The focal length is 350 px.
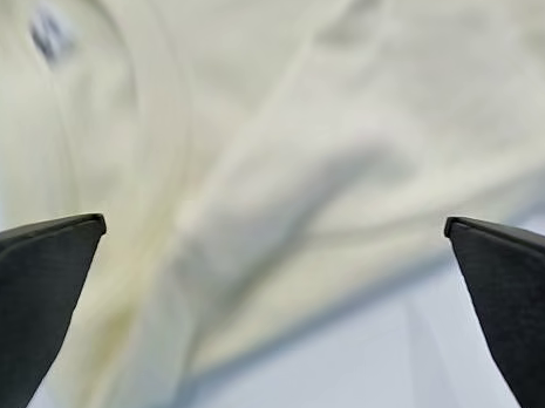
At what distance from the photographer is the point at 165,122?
0.13 metres

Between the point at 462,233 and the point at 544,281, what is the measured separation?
2.7 centimetres

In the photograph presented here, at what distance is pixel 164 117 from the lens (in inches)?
5.13

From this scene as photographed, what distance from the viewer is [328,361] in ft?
0.42

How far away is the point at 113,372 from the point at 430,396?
0.11m

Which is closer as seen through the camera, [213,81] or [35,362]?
[35,362]

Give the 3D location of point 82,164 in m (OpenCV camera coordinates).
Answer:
(-0.065, -0.014, 0.124)

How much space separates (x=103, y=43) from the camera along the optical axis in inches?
5.50

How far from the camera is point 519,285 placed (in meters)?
0.07

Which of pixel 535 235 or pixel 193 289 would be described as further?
pixel 193 289

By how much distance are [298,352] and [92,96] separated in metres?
0.12

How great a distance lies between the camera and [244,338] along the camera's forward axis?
4.79 inches

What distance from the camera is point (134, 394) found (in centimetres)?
11.5

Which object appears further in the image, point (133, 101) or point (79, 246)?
point (133, 101)

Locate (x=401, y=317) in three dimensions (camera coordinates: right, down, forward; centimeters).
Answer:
(4.9, 4.3, 13.4)

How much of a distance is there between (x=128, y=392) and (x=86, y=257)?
0.05 meters

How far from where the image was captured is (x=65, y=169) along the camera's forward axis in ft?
0.40

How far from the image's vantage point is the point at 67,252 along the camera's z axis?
8.3 centimetres

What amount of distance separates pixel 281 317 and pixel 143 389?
0.163 feet

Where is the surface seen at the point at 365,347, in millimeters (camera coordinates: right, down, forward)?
(34, 53, 131)
